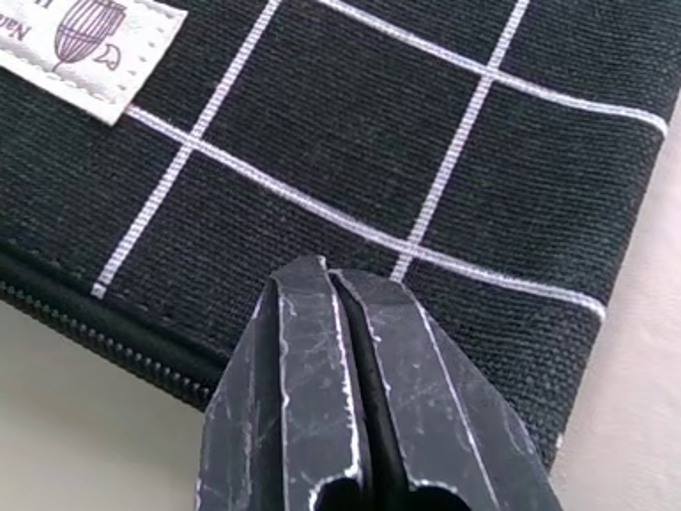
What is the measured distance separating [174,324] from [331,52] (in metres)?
0.056

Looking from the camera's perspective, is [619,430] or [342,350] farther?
[619,430]

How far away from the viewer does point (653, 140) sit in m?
0.120

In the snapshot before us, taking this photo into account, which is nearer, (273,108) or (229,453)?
(229,453)

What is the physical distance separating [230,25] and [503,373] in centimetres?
7.5

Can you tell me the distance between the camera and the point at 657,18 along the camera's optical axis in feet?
0.427

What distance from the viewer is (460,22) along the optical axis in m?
0.127

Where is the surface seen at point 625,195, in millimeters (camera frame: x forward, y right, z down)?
(114, 45, -10)

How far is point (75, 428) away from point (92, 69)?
6.0 centimetres

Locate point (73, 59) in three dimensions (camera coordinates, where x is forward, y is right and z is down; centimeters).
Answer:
(11.6, -4.6, -3.4)

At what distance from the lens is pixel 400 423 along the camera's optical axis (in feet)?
0.209

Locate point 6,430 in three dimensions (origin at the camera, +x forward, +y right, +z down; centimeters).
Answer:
(11.0, -5.4, 2.8)

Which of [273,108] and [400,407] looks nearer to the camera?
[400,407]

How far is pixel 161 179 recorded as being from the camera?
0.358ft

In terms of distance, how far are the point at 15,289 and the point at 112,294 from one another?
0.017 meters

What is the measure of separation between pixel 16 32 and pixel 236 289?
6.3 cm

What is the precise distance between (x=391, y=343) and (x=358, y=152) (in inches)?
1.98

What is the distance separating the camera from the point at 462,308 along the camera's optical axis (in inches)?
4.15

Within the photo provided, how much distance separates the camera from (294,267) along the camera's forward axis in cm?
8.3

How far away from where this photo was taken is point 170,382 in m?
0.100

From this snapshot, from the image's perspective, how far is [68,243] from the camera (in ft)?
0.335
